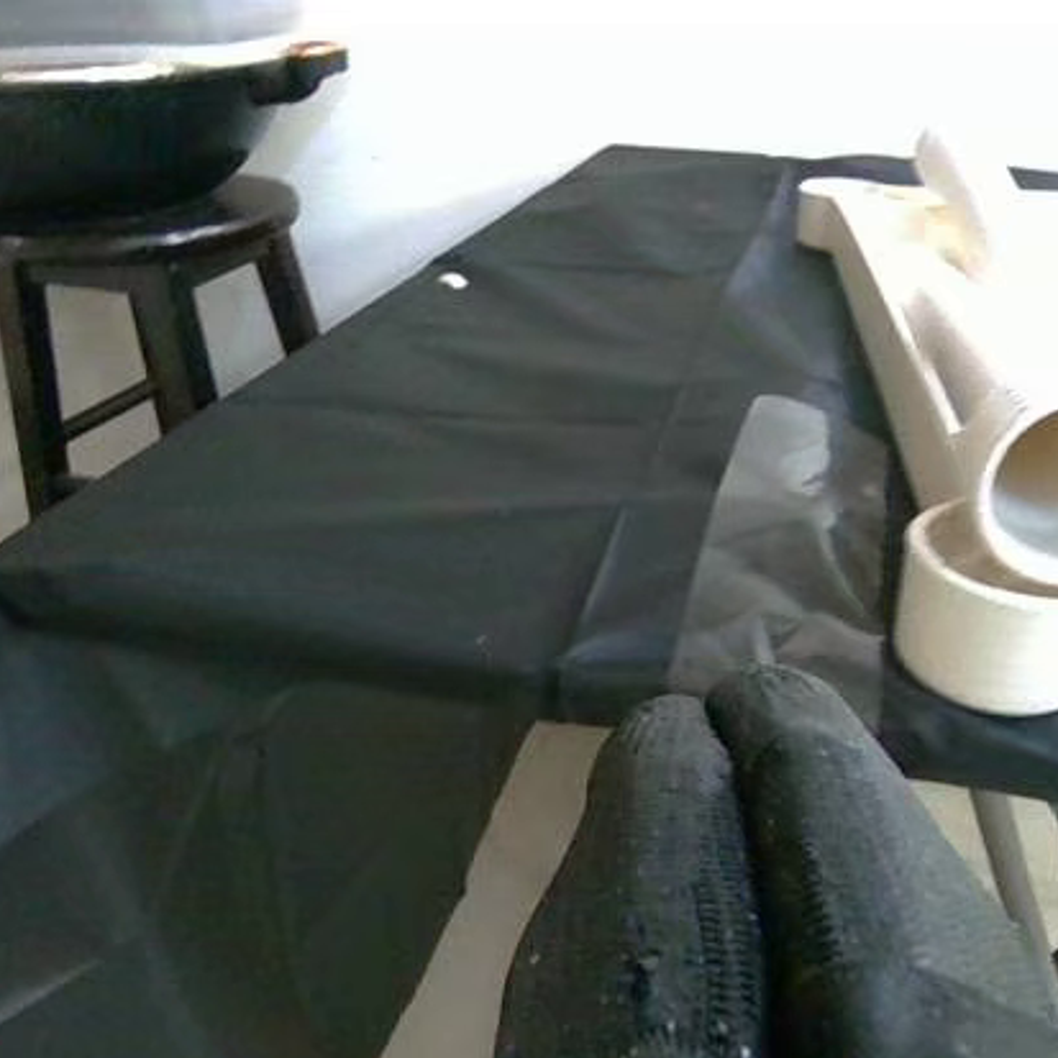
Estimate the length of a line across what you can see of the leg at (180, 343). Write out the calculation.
True size ≈ 5.0 cm
Endpoints: (144, 353), (204, 338)
Apparent size = √((204 - 144)² + (353 - 338)²) = 62 px
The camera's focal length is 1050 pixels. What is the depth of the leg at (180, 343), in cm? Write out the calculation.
Depth = focal length · true size / apparent size = 1050 · 5.0 / 62 = 84.7 cm
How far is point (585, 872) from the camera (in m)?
0.069
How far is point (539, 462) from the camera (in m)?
0.378
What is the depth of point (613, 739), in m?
0.086
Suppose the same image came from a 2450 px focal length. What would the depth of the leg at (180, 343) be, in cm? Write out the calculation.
Depth = focal length · true size / apparent size = 2450 · 5.0 / 62 = 197.6 cm
